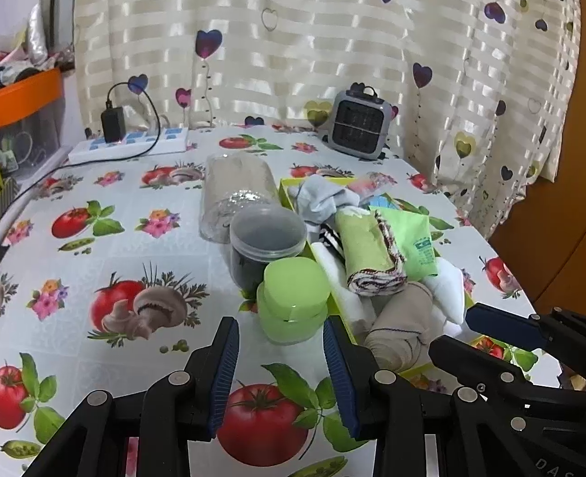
| the tomato-print tablecloth at pixel (98, 261) observed depth | 26.1 centimetres |
| 3D dist the tomato-print tablecloth at pixel (98, 261) to point (199, 61) | 44.9 centimetres |
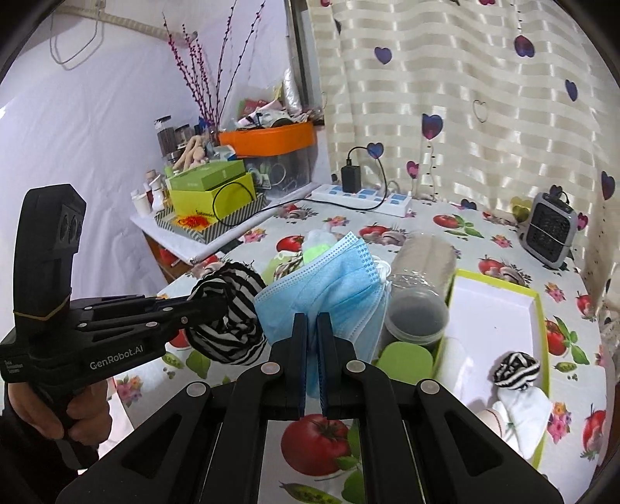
| the blue face mask at pixel (330, 287) observed depth | 13.1 centimetres |
| 3D dist point (113, 278) to the grey cloth roll at pixel (426, 251) | 124.0 centimetres |
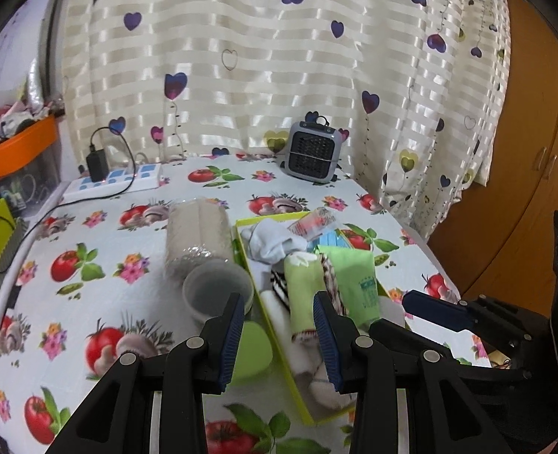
| the folded green cloth at pixel (355, 279) observed depth | 26.2 centimetres |
| 3D dist the power strip at pixel (117, 178) to the rolled green towel at pixel (302, 283) | 45.6 centimetres |
